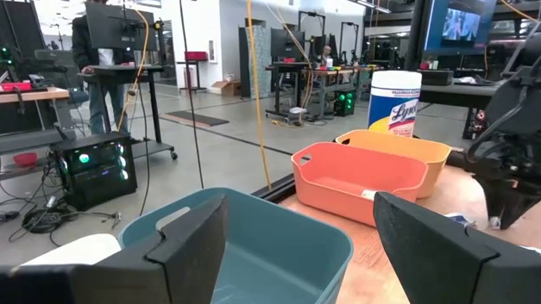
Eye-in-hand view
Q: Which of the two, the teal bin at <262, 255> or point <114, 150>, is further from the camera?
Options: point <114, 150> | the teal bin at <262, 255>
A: point <114, 150>
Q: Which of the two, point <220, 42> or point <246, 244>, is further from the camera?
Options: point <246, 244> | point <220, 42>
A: point <220, 42>
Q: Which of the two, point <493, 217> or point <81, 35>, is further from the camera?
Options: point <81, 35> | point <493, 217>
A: point <81, 35>
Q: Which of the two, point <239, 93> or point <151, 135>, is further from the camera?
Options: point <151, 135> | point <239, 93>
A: point <239, 93>
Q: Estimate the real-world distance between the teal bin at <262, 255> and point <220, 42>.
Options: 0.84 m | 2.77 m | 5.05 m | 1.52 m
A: 5.05 m
